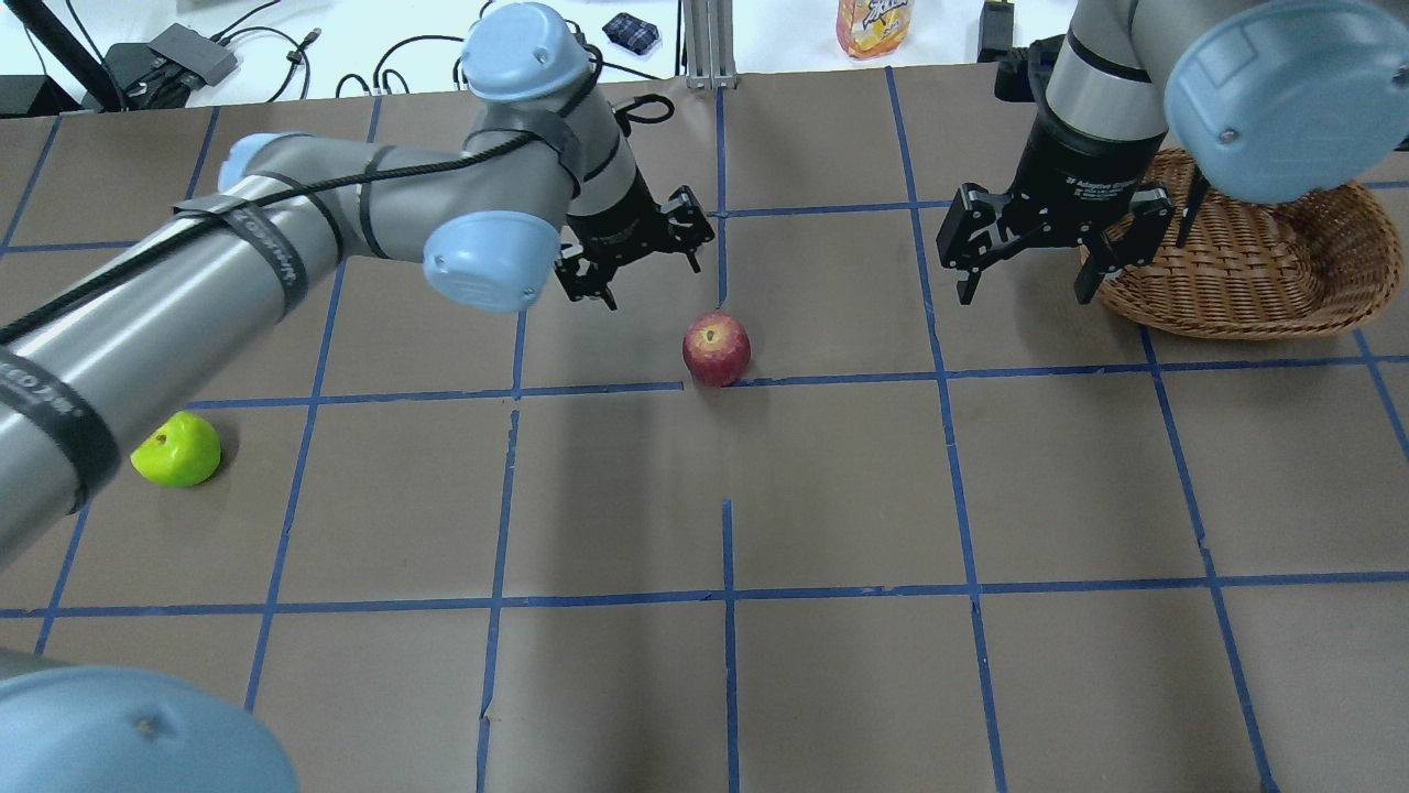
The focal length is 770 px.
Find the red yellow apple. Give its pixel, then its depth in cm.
(716, 345), 83.0 cm
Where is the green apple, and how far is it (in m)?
(185, 451), 0.819 m
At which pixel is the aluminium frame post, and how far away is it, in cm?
(709, 24), 97.4 cm
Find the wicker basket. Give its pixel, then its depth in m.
(1243, 269), 0.891 m
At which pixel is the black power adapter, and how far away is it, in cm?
(996, 19), 117.3 cm
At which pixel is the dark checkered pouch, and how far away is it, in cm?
(636, 35), 121.0 cm
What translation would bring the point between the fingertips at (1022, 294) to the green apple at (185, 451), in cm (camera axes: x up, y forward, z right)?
-13.9, 21.1, -80.4
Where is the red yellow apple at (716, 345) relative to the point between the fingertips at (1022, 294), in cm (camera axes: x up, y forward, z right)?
-2.5, 22.3, -23.9
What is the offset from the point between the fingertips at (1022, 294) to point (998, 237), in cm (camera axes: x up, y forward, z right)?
3.4, -5.4, -3.9
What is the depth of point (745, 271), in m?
0.95
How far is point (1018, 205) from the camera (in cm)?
52.1
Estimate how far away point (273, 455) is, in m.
0.88
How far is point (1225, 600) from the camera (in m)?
0.76
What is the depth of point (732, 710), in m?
0.74
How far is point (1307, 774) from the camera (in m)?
0.70
